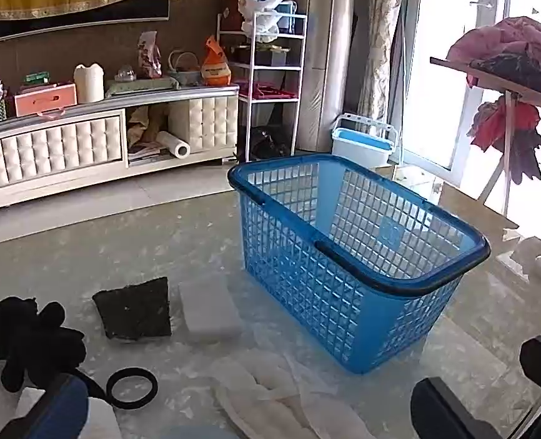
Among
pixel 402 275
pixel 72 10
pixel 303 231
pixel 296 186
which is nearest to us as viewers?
pixel 303 231

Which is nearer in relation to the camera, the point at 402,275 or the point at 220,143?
the point at 402,275

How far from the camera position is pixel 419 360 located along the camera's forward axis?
0.354m

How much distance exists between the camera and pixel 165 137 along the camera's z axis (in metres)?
1.795

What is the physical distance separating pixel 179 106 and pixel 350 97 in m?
1.009

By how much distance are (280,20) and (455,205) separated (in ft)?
4.477

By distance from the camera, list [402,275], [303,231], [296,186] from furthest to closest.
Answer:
[296,186], [402,275], [303,231]

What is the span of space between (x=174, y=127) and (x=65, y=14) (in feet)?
2.641

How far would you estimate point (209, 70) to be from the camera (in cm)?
165.6

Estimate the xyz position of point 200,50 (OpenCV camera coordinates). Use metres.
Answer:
(-0.345, -0.886, 1.839)

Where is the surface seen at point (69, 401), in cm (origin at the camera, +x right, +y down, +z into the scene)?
(-5.3, 4.7, 8.2)

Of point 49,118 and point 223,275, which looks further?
point 49,118

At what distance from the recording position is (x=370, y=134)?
6.980ft

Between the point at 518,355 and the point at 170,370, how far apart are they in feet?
1.278

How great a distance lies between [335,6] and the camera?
5.803ft

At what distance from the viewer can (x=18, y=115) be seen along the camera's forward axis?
1.210m

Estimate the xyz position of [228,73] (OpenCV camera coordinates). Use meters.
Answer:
(-0.184, -0.678, 1.675)

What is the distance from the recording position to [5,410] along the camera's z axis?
0.246 meters

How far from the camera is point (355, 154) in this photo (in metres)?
1.971

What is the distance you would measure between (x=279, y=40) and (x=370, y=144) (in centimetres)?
73.5

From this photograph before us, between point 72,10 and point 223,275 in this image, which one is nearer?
point 223,275

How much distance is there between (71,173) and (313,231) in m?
1.446

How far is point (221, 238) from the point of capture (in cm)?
52.8
